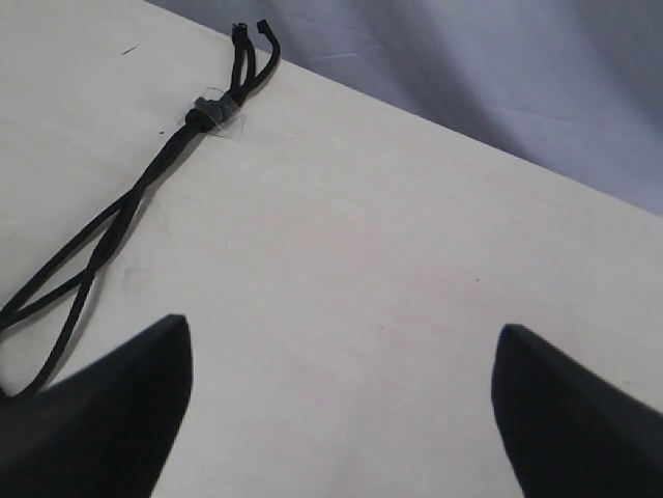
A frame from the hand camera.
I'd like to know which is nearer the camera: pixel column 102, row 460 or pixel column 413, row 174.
Pixel column 102, row 460.
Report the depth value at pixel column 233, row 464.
31.5 centimeters.
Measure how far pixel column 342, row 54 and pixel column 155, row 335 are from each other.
76.3 centimeters.
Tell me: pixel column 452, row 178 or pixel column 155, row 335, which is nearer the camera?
Pixel column 155, row 335.
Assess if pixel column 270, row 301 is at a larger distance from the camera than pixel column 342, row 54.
No.
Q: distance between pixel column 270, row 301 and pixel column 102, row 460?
30.5 centimeters.
